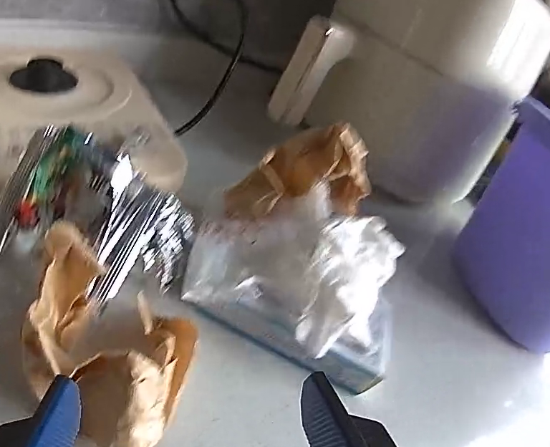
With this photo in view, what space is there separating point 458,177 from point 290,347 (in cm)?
30.6

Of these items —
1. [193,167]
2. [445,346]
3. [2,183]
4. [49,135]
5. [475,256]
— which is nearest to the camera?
[49,135]

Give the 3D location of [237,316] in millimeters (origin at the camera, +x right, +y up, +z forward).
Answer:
(-19, -48, 222)

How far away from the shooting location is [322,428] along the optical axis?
0.099 m

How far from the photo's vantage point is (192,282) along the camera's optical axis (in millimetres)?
213

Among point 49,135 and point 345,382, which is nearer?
point 49,135

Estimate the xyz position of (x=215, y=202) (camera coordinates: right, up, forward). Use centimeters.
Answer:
(-3.8, 1.4, 28.1)

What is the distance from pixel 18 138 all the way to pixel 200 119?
0.535 feet

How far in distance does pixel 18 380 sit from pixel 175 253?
0.324ft

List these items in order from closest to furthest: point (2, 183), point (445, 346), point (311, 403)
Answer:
point (311, 403) → point (2, 183) → point (445, 346)

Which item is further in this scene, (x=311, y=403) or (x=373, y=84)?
(x=373, y=84)

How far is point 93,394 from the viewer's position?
145mm

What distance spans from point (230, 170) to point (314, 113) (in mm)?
153

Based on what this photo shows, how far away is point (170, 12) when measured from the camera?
418mm

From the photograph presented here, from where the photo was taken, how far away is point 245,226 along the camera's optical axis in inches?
9.81

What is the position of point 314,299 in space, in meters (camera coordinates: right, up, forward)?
(0.020, -0.037, 0.214)

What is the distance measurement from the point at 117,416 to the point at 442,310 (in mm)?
266

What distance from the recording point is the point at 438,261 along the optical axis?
38.3 cm

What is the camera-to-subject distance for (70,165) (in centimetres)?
17.6

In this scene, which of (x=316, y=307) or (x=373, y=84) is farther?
(x=373, y=84)

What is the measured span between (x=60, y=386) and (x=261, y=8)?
472mm

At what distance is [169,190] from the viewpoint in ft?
0.885

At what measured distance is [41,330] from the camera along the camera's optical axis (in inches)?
5.44
